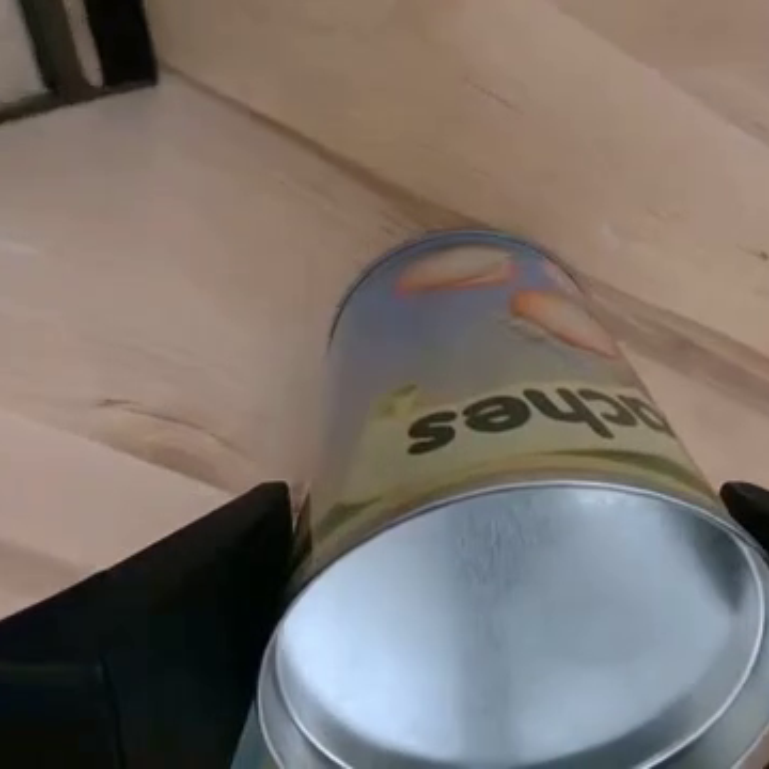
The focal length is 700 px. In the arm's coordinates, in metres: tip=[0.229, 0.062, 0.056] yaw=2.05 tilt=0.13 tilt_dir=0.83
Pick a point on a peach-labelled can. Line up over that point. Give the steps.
Peach-labelled can: pixel (509, 558)
Spot straight below the gripper: (517, 506)
Offset right in the image ≈ -0.004 m
Offset up in the image ≈ 0.008 m (as if seen from straight overhead; perspective puts the point's pixel below the landing spot)
Image right, in the arm's axes = (cos(yaw), sin(yaw)) = (cos(2.05), sin(2.05)) = (-0.461, 0.887)
Image up, in the arm's axes = (-sin(yaw), cos(yaw)) = (-0.887, -0.461)
Move = offset right · image right + offset up · image up = -0.004 · (-0.461, 0.887) + 0.008 · (-0.887, -0.461) = (-0.005, -0.007) m
Goal = tip + move = (0.229, 0.062) + (-0.005, -0.007) = (0.224, 0.055) m
Distance to move = √((-0.005)² + (-0.007)²) = 0.009 m
Lined up to begin with (within 0.02 m)? 0.009 < 0.02, so yes
